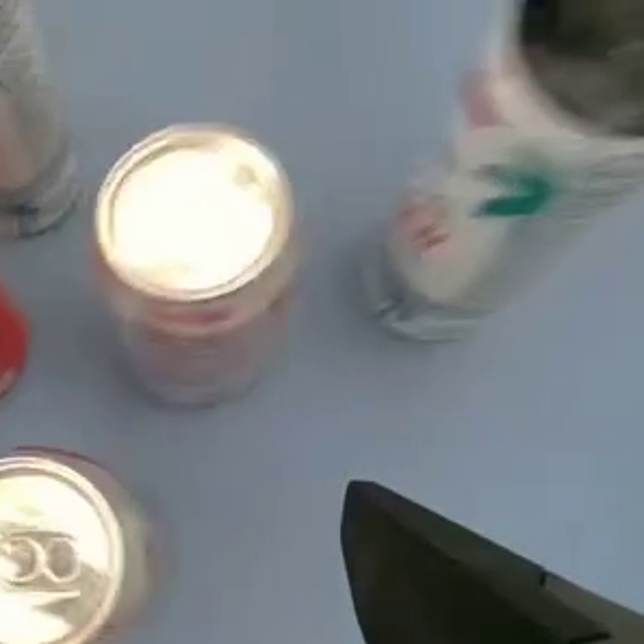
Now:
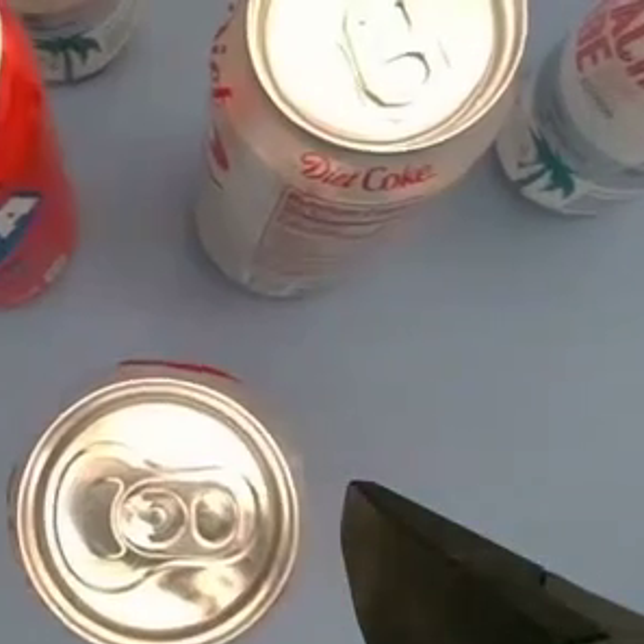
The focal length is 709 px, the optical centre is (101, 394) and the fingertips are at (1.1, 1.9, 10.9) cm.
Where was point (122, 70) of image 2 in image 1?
[69, 224]
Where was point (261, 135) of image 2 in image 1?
[114, 287]
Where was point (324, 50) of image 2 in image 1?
[150, 230]
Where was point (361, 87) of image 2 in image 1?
[174, 255]
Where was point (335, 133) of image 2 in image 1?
[157, 286]
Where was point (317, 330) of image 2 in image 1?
[219, 433]
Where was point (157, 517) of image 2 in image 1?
[20, 558]
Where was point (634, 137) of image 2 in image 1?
[435, 285]
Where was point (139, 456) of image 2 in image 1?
[10, 514]
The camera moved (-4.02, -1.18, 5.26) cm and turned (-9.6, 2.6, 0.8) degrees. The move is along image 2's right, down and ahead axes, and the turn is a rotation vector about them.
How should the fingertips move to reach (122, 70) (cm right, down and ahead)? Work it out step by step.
In image 1: (69, 224)
Lens distortion: small
Corrected for the turn = (69, 224) rotated by (9.6, -2.6, -0.8) degrees = (30, 92)
Disparity in x = 30 - 122 = -92 px
Pixels from centre = 30 - 101 = -71 px
Depth = (focal length × move right - pixels from centre × move ahead) / disparity = (709 × (-4.02) - (-71) × 5.26) / (-92) = (-2850.18 - (-373.46)) / (-92) = -2476.72 / (-92) = 26.9 cm
Right of the camera = (x - centre x) × depth / focal length = (122 - 101) × 26.9 / 709 = 0.8 cm
Down from the camera = (y - centre y) × depth / focal length = (70 - 394) × 26.9 / 709 = -12.3 cm
From the fingertips = (right, down, depth) - fingertips = (0.8, -12.3, 26.9) - (1.1, 1.9, 10.9) = (-0.3, -14.2, 16.0) cm
Between the fingers? no
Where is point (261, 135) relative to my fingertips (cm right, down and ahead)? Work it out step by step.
In image 1: (114, 287)
Lens distortion: small
Corrected for the turn = (114, 287) rotated by (9.6, -2.6, -0.8) degrees = (79, 161)
Disparity in x = 79 - 261 = -182 px
Pixels from centre = 79 - 101 = -22 px
Depth = (focal length × move right - pixels from centre × move ahead) / disparity = (709 × (-4.02) - (-22) × 5.26) / (-182) = (-2850.18 - (-115.72)) / (-182) = -2734.46 / (-182) = 15.0 cm
Right of the camera = (x - centre x) × depth / focal length = (261 - 101) × 15.0 / 709 = 3.4 cm
Down from the camera = (y - centre y) × depth / focal length = (135 - 394) × 15.0 / 709 = -5.5 cm
From the fingertips = (right, down, depth) - fingertips = (3.4, -5.5, 15.0) - (1.1, 1.9, 10.9) = (2.3, -7.4, 4.1) cm
Between the fingers? no
